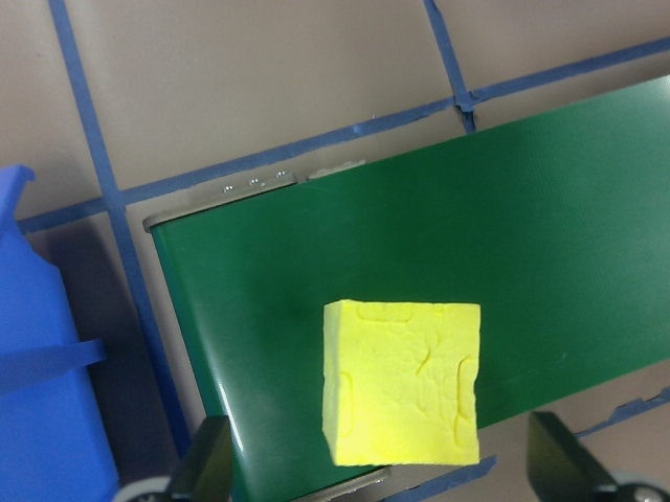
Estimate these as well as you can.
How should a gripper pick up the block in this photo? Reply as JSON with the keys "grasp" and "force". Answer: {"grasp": "close the fingers on two opposite sides", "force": "gentle"}
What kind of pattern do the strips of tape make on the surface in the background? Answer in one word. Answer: Grid
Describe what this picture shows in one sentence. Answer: A yellow block sits on a green panel over a tan surface marked with blue tape, with a bright blue object at the left and dark gripper tips at the bottom.
Looking at this photo, what's the depth of the point at x=596, y=126, in millimeters? Return JSON. Answer: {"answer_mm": 263}
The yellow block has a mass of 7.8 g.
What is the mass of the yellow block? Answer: The yellow block has a mass of 7.8 g.
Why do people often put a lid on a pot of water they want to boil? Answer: A lid keeps heat in, so the water boils sooner.
